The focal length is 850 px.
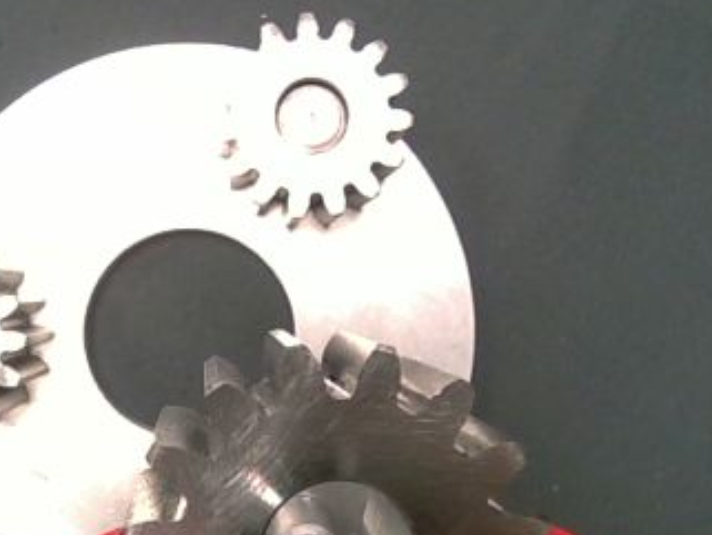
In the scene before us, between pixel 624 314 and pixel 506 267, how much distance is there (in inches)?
1.27

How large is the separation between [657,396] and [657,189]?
0.052 meters

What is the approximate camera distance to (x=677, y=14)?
22.5 cm

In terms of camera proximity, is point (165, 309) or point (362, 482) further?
point (165, 309)

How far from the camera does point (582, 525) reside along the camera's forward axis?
8.70 inches

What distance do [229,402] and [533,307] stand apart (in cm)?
15.1

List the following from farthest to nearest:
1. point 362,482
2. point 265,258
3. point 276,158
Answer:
point 265,258, point 276,158, point 362,482

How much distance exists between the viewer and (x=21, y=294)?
191 millimetres

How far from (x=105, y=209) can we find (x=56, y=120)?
24 millimetres

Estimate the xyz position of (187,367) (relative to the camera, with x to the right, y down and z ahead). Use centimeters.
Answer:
(-4.1, 2.4, 20.4)

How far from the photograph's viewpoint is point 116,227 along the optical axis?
0.196m

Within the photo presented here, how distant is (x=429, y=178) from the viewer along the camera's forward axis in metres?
0.208

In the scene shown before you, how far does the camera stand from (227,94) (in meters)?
0.178

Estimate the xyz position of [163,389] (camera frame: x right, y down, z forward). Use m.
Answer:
(-0.047, 0.030, 0.204)

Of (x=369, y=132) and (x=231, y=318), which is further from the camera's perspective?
(x=231, y=318)

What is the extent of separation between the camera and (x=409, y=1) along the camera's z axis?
21.5cm

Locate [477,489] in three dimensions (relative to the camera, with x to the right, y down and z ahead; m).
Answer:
(0.012, 0.022, 0.083)

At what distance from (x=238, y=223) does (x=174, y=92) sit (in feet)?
0.112

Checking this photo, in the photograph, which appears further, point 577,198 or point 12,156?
point 577,198

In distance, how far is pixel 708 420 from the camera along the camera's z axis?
22.6 cm

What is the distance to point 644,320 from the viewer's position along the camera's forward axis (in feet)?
0.732

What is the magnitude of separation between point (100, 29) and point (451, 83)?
0.284 feet

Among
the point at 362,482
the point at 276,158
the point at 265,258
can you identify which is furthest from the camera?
the point at 265,258
